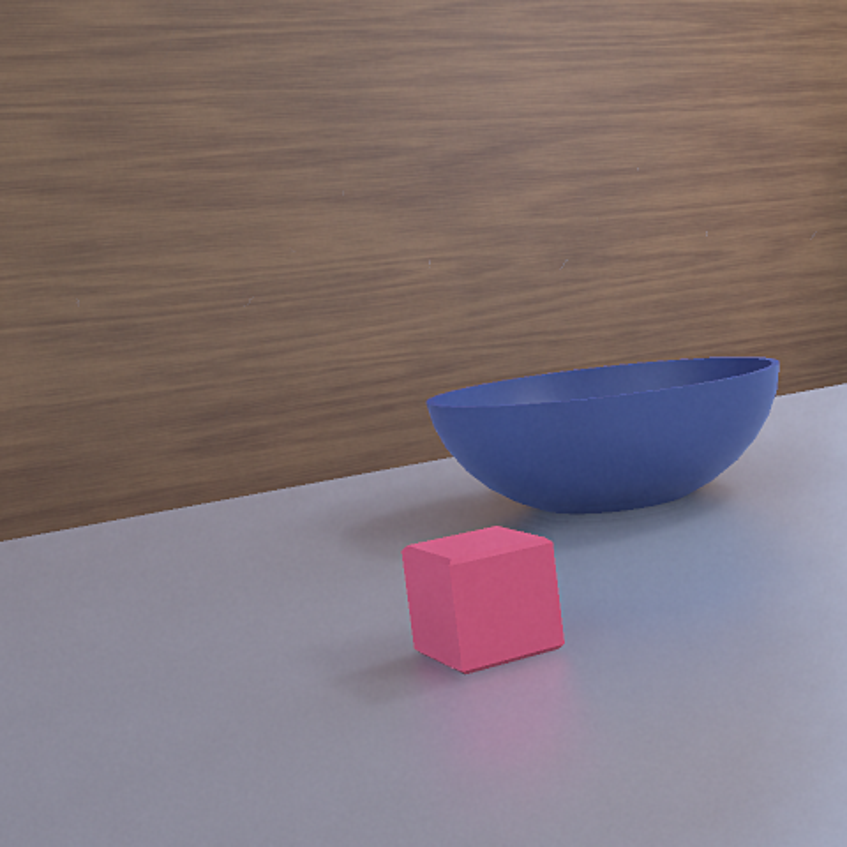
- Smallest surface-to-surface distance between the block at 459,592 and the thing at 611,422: 12.5 centimetres
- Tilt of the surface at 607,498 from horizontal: 33°
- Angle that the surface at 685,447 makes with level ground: 56°
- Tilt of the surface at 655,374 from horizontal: 79°
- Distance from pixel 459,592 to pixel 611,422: 17.0 centimetres
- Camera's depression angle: 6°
